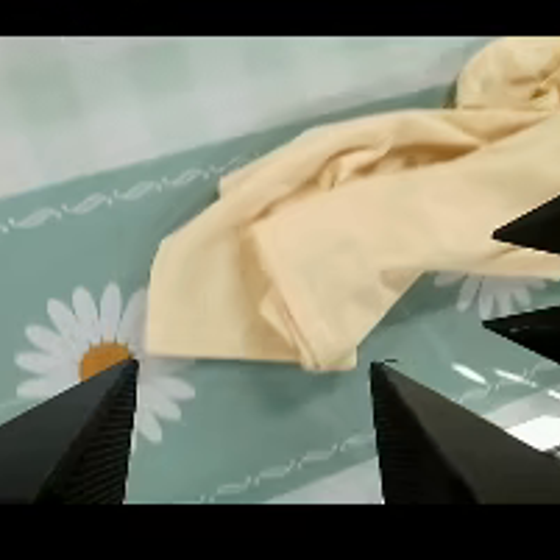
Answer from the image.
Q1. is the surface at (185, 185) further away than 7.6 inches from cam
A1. Yep

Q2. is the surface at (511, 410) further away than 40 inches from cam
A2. Nope

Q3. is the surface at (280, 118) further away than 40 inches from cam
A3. Nope

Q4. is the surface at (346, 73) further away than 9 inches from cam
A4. Yep

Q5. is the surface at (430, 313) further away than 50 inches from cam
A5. Nope

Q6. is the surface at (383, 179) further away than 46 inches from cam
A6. Nope

